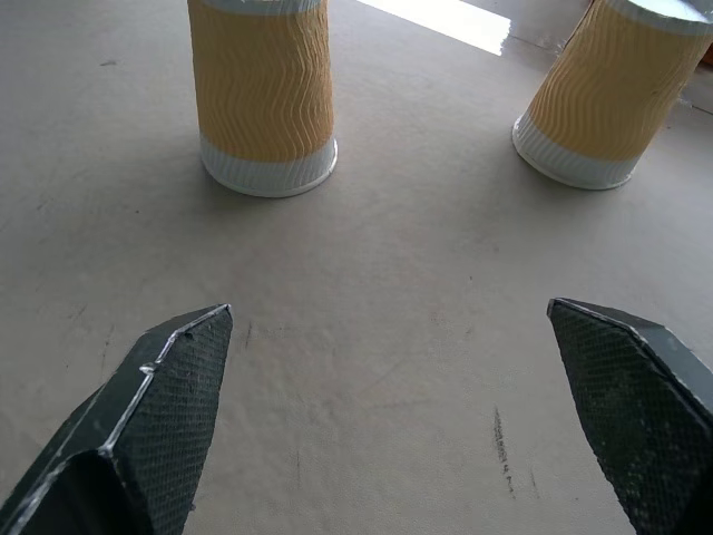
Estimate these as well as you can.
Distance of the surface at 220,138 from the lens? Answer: 20.7 cm
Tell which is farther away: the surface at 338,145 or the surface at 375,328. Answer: The surface at 338,145
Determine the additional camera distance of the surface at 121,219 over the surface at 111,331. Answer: 3.2 cm
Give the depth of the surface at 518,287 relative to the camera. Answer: 20.1 cm
